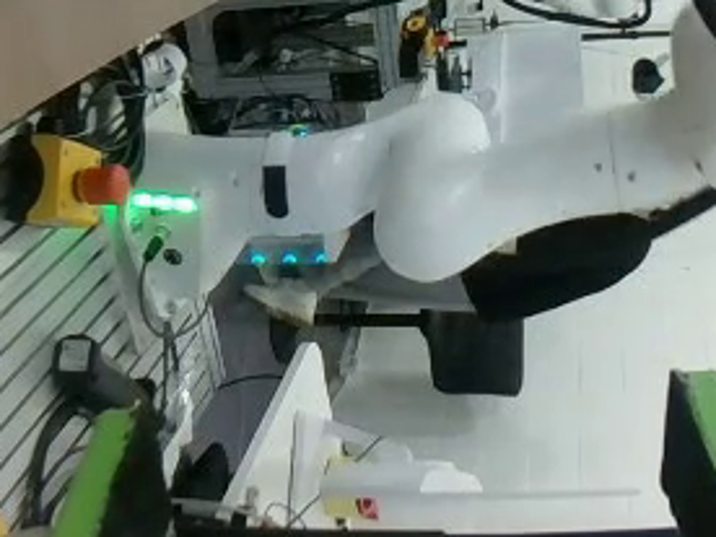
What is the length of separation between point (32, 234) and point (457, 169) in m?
0.425

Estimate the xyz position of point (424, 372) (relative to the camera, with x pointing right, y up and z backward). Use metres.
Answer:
(0.293, -0.466, -4.169)

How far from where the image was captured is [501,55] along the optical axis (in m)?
2.970

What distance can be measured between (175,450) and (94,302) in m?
0.254

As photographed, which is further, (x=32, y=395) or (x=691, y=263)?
(x=691, y=263)

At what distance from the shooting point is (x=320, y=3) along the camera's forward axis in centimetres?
269.2

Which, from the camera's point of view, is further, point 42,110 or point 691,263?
point 691,263

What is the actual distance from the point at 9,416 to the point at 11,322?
0.088 meters

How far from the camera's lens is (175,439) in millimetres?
1134

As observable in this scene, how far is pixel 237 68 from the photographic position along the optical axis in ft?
10.300

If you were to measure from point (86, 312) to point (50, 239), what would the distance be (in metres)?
0.100

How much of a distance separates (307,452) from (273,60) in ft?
6.670

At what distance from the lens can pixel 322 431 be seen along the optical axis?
4.491ft

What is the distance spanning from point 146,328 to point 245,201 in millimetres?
199

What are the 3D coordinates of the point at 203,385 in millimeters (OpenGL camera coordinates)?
(-203, -156, -1226)

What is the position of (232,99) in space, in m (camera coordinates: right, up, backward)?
(-0.439, 0.582, -3.204)

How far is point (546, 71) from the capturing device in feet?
9.609

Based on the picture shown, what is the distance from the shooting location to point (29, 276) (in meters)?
0.865

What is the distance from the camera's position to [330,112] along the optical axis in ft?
10.309

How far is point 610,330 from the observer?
4.215 metres
